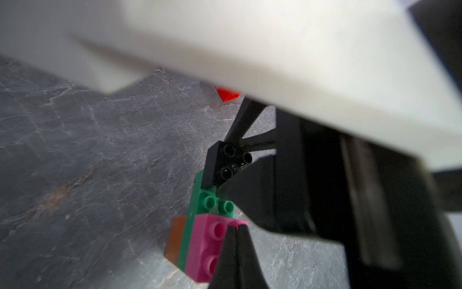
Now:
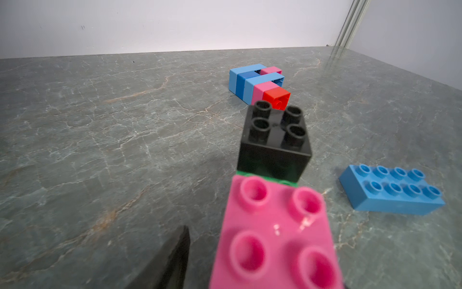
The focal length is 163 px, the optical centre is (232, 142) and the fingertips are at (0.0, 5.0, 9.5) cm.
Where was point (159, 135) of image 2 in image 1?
[105, 95]
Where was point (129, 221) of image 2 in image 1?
[84, 196]
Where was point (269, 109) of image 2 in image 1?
[233, 157]
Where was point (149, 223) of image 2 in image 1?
[107, 198]
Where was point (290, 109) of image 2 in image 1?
[245, 158]
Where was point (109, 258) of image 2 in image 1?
[71, 229]
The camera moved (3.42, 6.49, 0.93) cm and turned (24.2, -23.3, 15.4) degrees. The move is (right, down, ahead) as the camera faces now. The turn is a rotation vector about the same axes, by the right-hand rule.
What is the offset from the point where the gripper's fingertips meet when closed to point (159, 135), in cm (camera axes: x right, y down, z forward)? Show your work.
Match in image 1: (105, 95)
Lens distortion: small
Without the rotation = (105, 95) rotated by (-24.2, 23.3, -15.4) degrees = (191, 189)
Parallax in y = 189 - 135 = 54 px
Pixels from centre = 189 - 142 = 47 px
Depth = (focal length * move down - pixels from centre * move ahead) / parallax = (163 * 6.49 - 47 * 0.93) / 54 = (1057.87 - 43.71) / 54 = 1014.16 / 54 = 18.8 cm
Right of the camera: about -8.6 cm
Down from the camera: about -0.7 cm
From the fingertips = (right, down, depth) - fingertips = (-8.6, -0.7, 18.8) - (0.0, 5.0, 9.5) = (-8.6, -5.7, 9.3) cm
Is that point where the fingertips would close? no
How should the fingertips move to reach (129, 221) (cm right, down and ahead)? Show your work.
Match in image 1: (84, 196)
Lens distortion: small
Without the rotation = (84, 196) rotated by (-24.2, 23.3, -15.4) degrees = (180, 297)
Parallax in y = 297 - 221 = 76 px
Pixels from centre = 297 - 142 = 155 px
Depth = (focal length * move down - pixels from centre * move ahead) / parallax = (163 * 6.49 - 155 * 0.93) / 76 = (1057.87 - 144.15) / 76 = 913.72 / 76 = 12.0 cm
Right of the camera: about -7.7 cm
Down from the camera: about 5.5 cm
From the fingertips = (right, down, depth) - fingertips = (-7.7, 5.5, 12.0) - (0.0, 5.0, 9.5) = (-7.7, 0.5, 2.5) cm
Is that point where the fingertips would close? no
